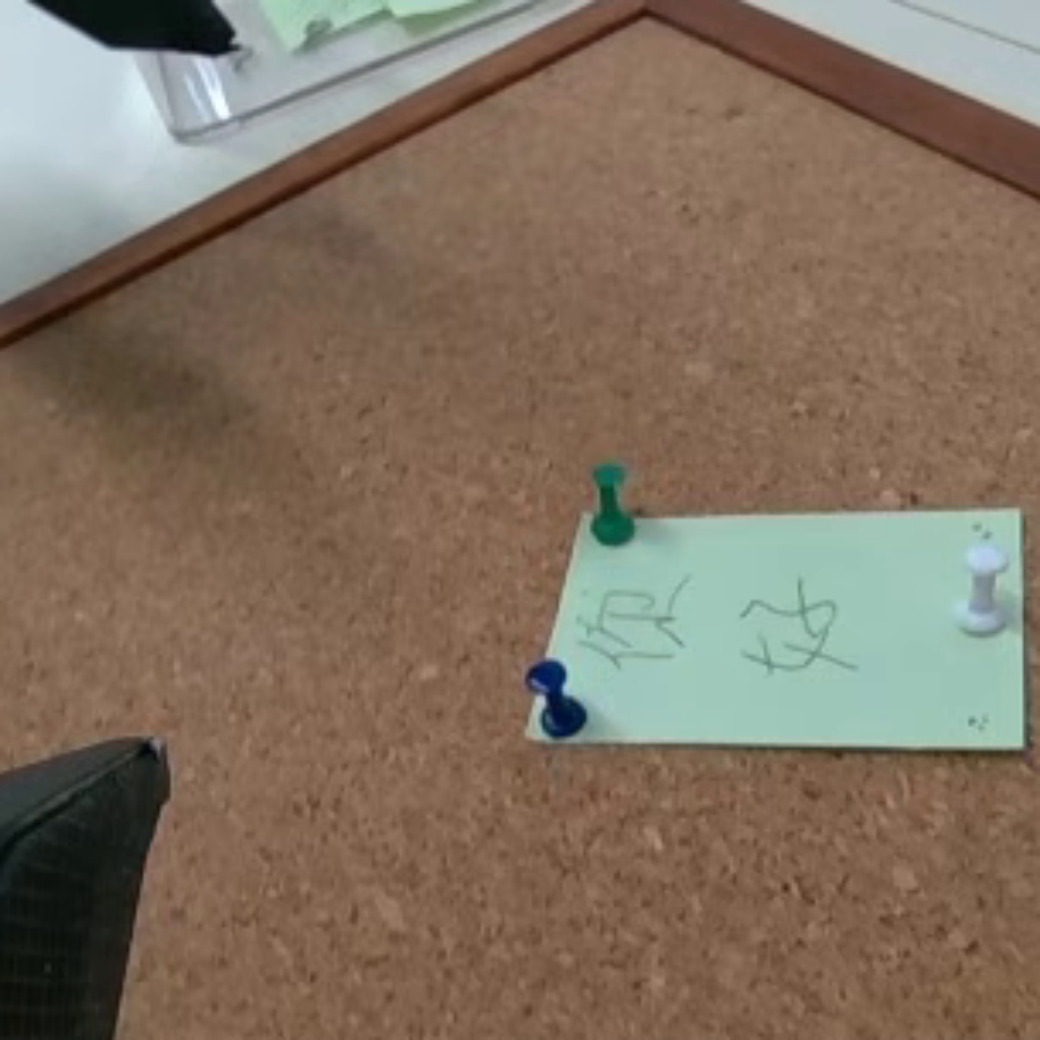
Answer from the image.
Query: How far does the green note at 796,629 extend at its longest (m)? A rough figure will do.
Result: 0.08 meters end to end.
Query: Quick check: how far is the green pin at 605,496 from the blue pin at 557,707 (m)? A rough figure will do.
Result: roughly 0.04 meters
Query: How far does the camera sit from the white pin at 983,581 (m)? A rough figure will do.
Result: Somewhere near 0.20 meters.
